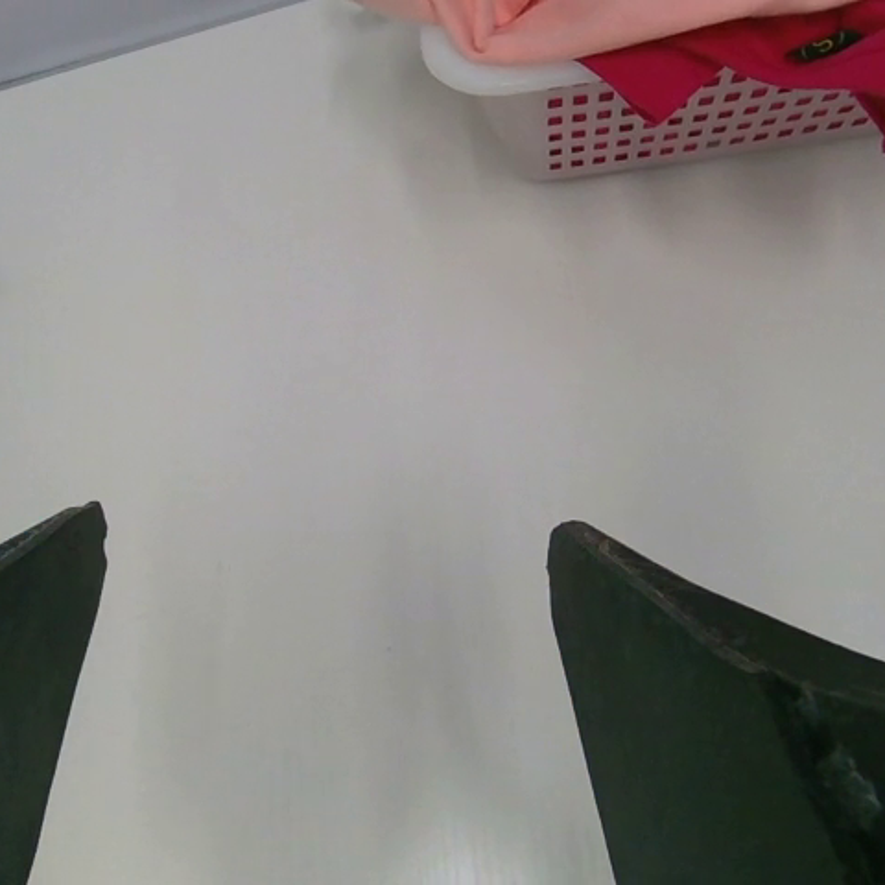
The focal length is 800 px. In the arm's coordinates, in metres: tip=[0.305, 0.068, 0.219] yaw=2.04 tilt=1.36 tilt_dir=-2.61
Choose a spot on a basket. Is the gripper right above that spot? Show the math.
Basket: at (732, 120)
Spot straight below the gripper: (477, 706)
Offset right in the picture ≈ 0.140 m
Offset up in the picture ≈ 0.244 m
Picture right, in the arm's axes = (cos(yaw), sin(yaw)) = (cos(2.04), sin(2.04)) = (-0.452, 0.892)
Picture up, in the arm's axes = (-sin(yaw), cos(yaw)) = (-0.892, -0.452)
Move = offset right · picture right + offset up · picture up = 0.140 · (-0.452, 0.892) + 0.244 · (-0.892, -0.452) = (-0.281, 0.015) m
Target = tip + move = (0.305, 0.068) + (-0.281, 0.015) = (0.024, 0.083) m
Distance to move = √((-0.281)² + 0.015²) = 0.281 m
Lined up (within 0.02 m)? 0.281 ≥ 0.02, so no
